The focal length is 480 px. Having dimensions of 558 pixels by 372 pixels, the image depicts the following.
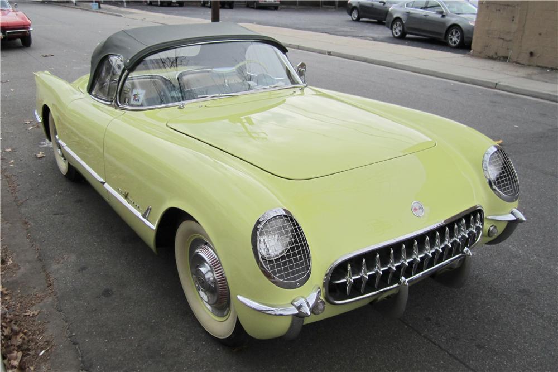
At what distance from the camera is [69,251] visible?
11.4ft

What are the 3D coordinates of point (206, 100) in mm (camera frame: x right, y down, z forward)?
(-523, -613, 3461)

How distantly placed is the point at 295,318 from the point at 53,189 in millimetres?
3371

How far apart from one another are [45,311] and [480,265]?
2.82 m

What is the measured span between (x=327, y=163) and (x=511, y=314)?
1424 millimetres

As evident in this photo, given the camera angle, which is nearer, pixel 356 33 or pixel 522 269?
pixel 522 269

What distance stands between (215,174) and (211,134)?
0.59 metres

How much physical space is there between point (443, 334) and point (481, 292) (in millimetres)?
551

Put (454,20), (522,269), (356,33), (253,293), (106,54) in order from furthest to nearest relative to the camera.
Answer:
1. (356,33)
2. (454,20)
3. (106,54)
4. (522,269)
5. (253,293)

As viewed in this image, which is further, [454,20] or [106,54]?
[454,20]

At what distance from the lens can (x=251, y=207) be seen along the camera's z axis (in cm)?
215

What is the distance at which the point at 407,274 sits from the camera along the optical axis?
236cm

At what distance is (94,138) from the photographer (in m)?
3.45

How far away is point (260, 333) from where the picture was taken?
2.15 m

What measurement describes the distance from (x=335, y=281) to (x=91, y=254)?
2.06 m

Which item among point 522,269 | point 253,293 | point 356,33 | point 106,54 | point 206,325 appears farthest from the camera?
point 356,33

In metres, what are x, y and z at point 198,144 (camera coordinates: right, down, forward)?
(-0.46, -0.24, 2.77)

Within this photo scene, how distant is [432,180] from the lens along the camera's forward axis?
264 centimetres

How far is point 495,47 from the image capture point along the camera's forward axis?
41.2 ft

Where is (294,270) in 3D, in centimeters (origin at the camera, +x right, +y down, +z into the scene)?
(7, 36, 207)

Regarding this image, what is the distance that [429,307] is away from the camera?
9.45 feet

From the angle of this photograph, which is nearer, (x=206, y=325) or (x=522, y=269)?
(x=206, y=325)

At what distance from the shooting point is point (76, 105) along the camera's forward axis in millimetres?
3900
